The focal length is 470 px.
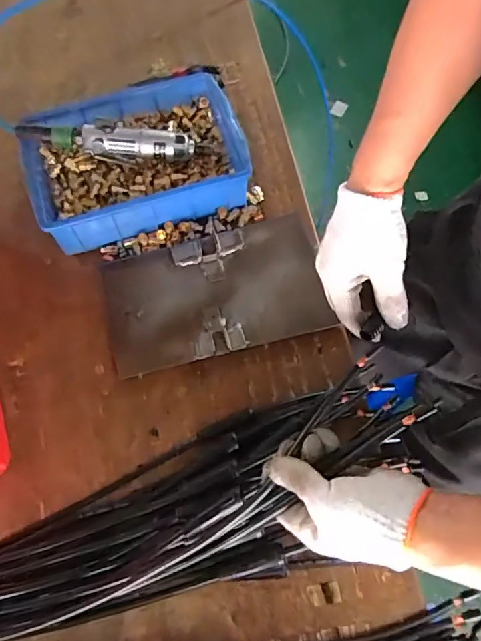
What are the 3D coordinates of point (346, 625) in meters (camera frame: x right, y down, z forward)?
(0.113, 0.325, 0.502)

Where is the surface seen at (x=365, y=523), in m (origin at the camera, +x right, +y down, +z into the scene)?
(0.097, 0.157, 0.366)

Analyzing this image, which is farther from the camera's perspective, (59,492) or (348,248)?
(59,492)

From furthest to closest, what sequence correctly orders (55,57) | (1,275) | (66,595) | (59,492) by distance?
(55,57), (1,275), (59,492), (66,595)

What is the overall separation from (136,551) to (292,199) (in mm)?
519

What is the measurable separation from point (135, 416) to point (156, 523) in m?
0.132

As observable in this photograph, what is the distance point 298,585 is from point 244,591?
5.8 centimetres

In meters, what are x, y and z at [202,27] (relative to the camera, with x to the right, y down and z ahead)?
(-0.069, -0.536, 0.862)

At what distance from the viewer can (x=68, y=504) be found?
0.544 metres

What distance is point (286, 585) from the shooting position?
512 millimetres

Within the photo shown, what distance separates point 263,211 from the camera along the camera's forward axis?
27.86 inches

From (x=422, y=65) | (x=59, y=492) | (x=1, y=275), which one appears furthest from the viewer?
(x=1, y=275)

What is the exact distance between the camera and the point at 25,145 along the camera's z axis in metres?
0.662

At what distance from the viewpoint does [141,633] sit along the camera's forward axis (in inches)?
19.72

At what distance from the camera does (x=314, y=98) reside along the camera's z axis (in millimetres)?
1566

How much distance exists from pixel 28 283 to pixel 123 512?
34.6 centimetres

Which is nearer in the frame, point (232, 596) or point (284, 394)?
point (232, 596)

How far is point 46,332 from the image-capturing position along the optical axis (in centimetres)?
63.5

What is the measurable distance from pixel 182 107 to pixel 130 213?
21.2 cm

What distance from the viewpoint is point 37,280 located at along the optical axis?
66.8 cm

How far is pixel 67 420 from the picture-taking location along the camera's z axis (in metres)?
0.582

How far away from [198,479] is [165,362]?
15.4 cm

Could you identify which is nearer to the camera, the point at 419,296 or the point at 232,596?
the point at 232,596
